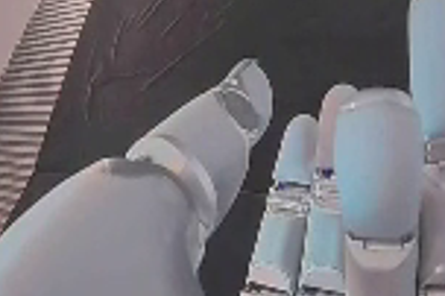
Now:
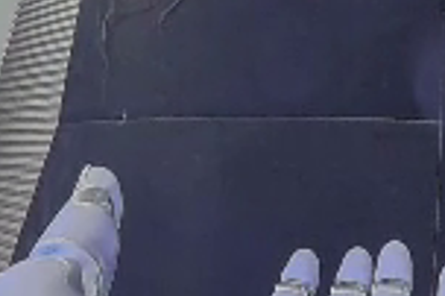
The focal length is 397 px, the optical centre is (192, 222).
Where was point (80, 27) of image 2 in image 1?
[66, 85]
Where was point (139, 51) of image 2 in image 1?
[117, 116]
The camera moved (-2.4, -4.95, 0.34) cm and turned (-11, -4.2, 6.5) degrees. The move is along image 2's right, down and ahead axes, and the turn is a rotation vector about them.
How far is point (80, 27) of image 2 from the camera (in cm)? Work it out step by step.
Match in image 1: (66, 85)
Lens distortion: too large to triangulate
Depth by eye: about 118.6 cm
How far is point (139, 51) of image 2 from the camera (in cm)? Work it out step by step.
Match in image 1: (117, 116)
Lens distortion: too large to triangulate
Depth by eye: about 103.7 cm
